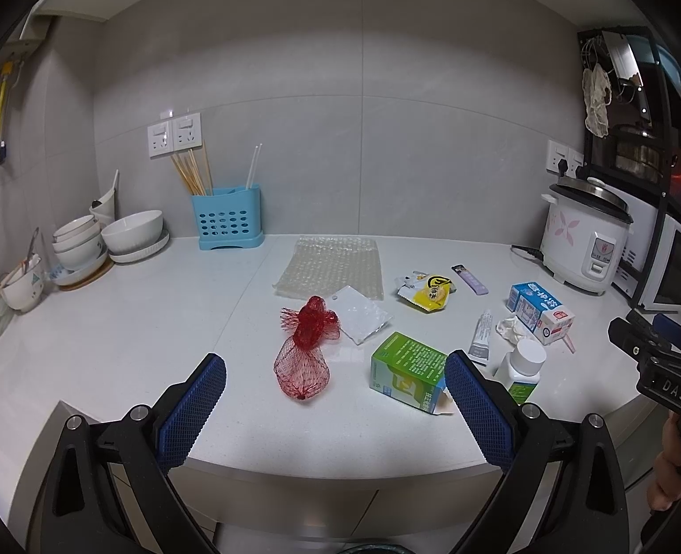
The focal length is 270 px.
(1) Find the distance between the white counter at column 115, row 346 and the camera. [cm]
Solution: 28.6 centimeters
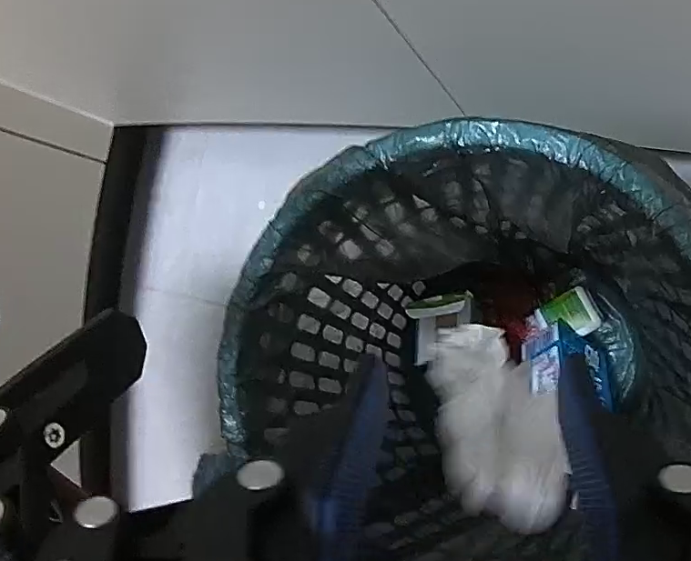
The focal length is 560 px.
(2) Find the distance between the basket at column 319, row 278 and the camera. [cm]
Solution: 34.7 centimeters
